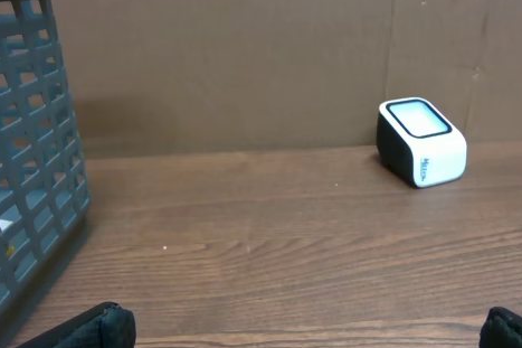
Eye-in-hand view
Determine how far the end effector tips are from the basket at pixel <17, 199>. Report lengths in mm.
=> 292
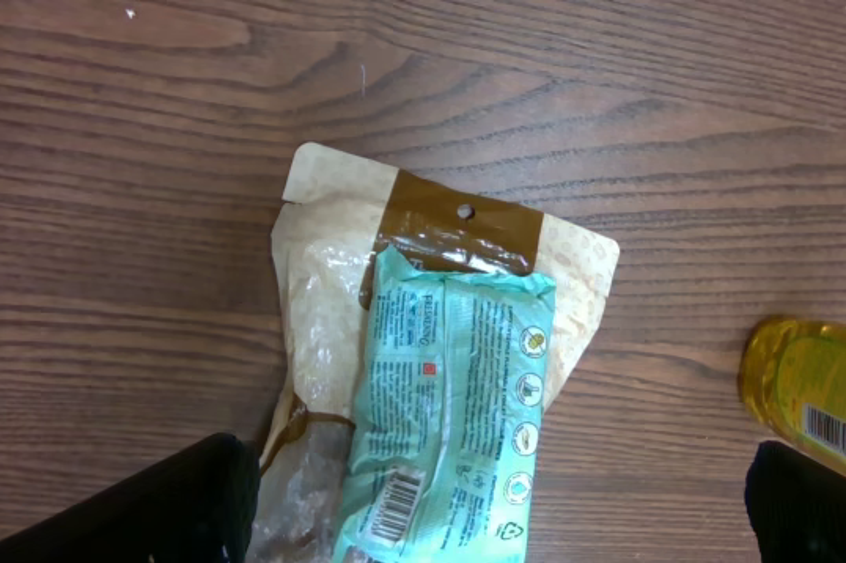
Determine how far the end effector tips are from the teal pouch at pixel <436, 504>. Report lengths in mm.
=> 116
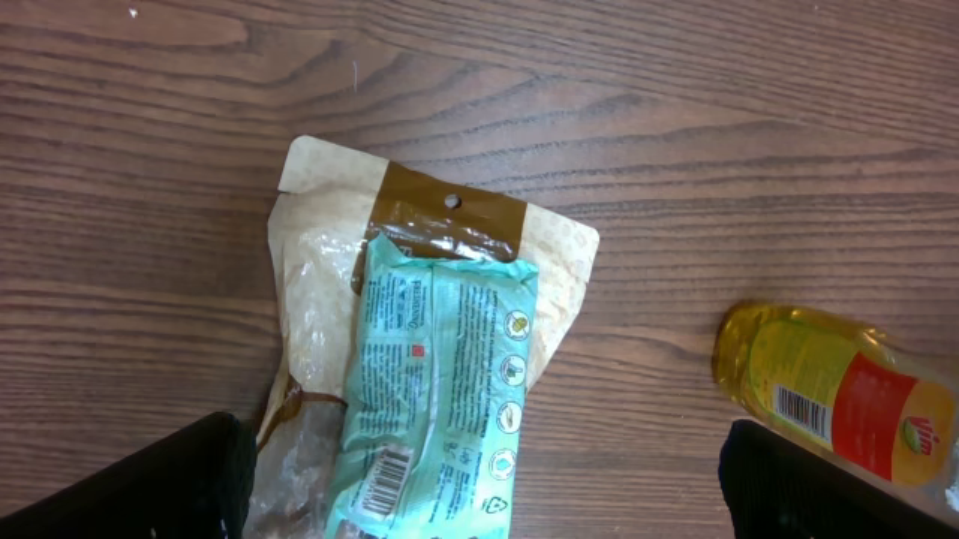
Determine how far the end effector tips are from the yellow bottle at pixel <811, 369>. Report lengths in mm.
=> 199
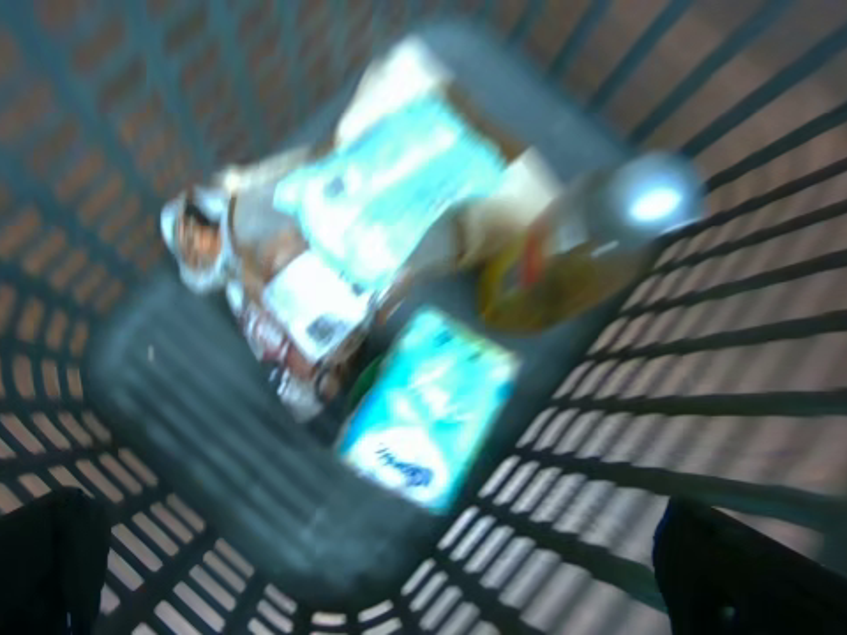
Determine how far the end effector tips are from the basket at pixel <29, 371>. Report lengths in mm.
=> 242
